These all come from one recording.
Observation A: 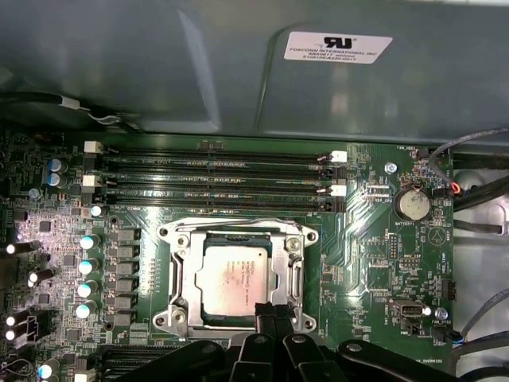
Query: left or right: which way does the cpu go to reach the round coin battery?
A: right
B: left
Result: A: right
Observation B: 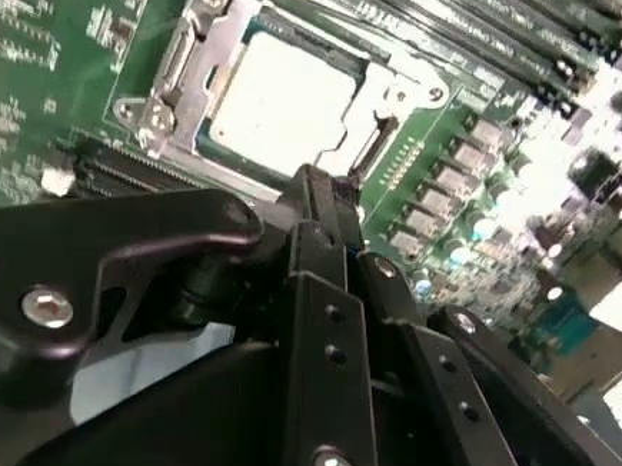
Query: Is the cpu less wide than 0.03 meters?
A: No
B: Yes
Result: A: No
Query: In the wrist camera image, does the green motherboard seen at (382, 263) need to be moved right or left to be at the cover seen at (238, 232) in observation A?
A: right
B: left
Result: B: left
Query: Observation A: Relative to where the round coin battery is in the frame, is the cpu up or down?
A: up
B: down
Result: B: down
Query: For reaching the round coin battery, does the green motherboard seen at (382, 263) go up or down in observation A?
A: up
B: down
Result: A: up
